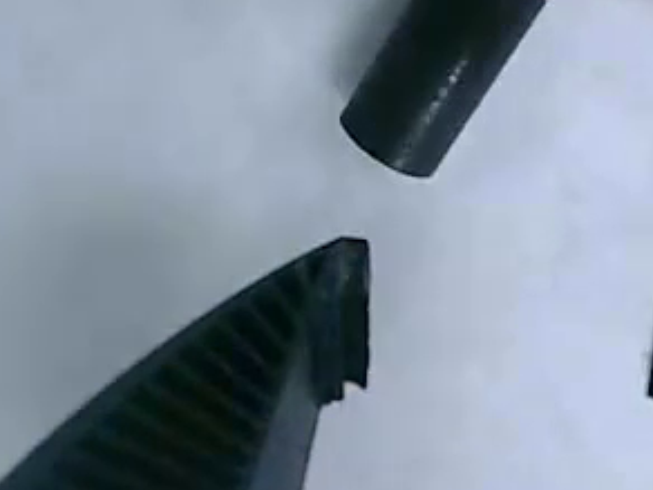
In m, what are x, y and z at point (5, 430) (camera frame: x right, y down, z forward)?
(-0.060, 0.034, 0.204)

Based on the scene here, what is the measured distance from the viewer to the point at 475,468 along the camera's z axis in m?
0.187

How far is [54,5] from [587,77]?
8.9cm

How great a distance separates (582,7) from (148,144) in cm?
7.7

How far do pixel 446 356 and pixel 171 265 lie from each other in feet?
0.168

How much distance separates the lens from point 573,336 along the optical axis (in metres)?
0.173

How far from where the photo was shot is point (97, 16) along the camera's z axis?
0.556 ft

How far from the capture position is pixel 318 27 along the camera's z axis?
0.162 meters

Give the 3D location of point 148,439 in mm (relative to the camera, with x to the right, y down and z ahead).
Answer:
(-17, 18, 102)

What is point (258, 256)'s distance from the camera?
0.590 ft

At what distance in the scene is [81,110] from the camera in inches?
6.93

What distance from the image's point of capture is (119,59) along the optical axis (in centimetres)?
17.1

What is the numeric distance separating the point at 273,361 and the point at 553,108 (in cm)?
7.1

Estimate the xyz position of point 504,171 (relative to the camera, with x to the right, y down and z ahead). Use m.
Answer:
(0.029, -0.012, 0.165)

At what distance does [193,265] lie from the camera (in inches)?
7.20

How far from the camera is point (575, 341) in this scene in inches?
6.83
